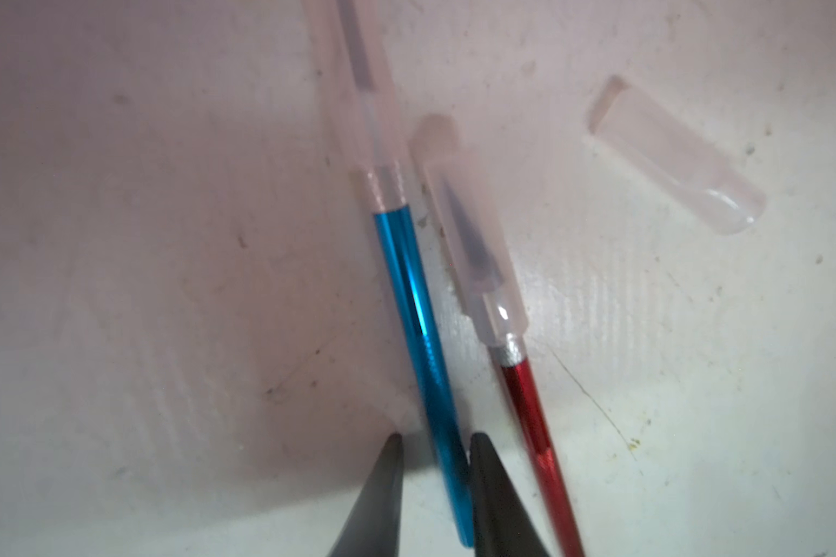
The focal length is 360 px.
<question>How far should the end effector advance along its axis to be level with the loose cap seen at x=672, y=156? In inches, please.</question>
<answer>Close to 1.0 inches.</answer>
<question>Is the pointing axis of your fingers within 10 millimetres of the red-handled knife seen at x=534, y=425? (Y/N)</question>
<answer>N</answer>
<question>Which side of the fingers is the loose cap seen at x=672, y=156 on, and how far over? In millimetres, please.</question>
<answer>That's 56 millimetres right.</answer>
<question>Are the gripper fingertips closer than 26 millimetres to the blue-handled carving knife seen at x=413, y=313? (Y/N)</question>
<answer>N</answer>
